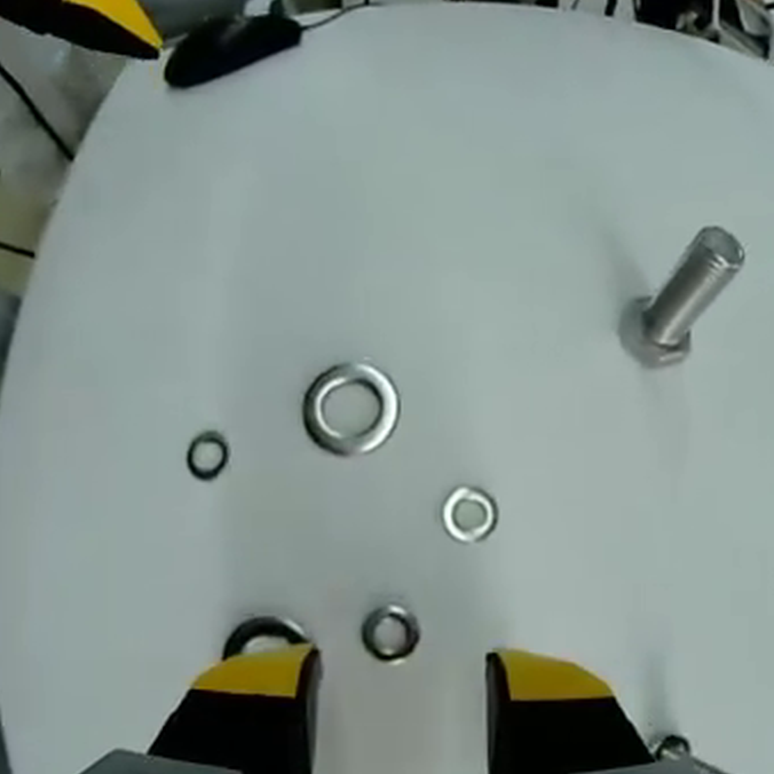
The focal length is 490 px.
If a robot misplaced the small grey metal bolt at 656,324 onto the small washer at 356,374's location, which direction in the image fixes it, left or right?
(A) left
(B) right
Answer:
B
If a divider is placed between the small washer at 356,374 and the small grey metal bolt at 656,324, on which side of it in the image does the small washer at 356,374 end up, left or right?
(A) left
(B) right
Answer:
A
